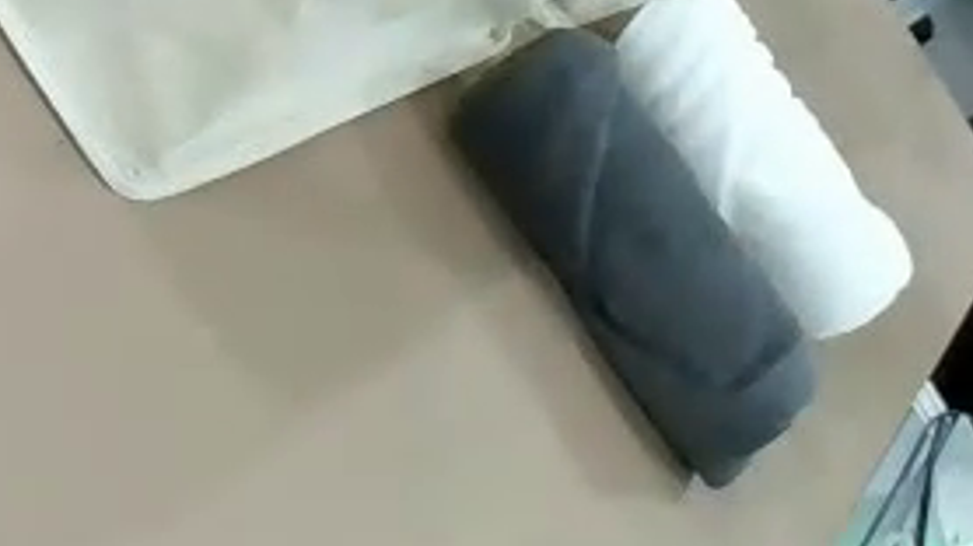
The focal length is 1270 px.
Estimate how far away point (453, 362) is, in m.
0.524
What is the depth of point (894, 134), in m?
0.968
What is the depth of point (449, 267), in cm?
54.7
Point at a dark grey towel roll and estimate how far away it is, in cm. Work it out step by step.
Location: (691, 327)
Opposite edges: (509, 59), (772, 440)
Apparent size = √((772 − 509)² + (440 − 59)²) = 463 px
True size ≈ 20.7 cm
Distance = focal length × true size / apparent size = 1270 × 20.7 / 463 = 56.8 cm
